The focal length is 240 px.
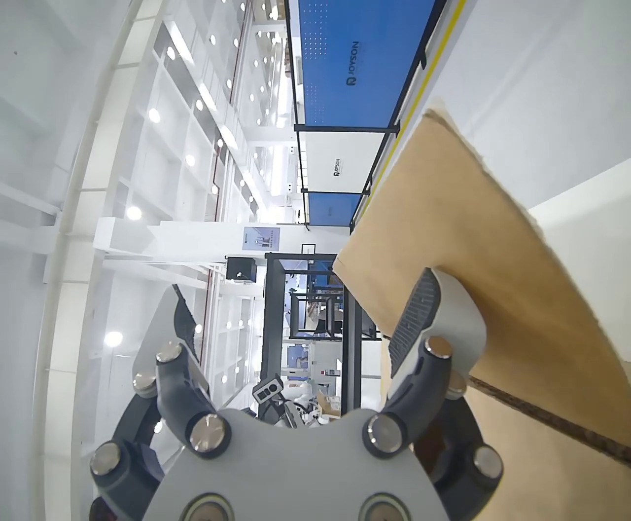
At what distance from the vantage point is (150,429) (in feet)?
0.245

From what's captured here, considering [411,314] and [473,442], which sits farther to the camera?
[411,314]

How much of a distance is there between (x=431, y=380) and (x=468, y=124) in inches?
72.52

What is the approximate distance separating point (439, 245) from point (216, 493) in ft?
0.376

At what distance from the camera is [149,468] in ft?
0.218

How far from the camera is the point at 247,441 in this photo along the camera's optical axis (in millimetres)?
60

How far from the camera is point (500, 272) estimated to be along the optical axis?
0.088m

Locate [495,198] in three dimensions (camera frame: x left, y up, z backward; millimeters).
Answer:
(-70, 24, -83)

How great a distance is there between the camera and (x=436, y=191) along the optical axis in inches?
3.84

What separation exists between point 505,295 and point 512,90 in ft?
5.085

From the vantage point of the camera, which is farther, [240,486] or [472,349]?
[472,349]

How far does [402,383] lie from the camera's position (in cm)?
7.3

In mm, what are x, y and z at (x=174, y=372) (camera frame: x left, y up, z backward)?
(41, -34, -74)

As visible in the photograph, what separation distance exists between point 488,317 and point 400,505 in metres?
0.084

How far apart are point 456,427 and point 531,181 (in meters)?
1.306

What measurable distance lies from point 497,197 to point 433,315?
50 mm

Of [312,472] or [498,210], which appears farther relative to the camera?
[498,210]

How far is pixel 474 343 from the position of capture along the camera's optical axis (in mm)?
77

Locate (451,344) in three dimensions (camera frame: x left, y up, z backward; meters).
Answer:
(-0.048, -0.027, -0.077)

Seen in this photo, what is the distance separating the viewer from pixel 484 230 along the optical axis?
86 millimetres

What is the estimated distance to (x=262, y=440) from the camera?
0.060m
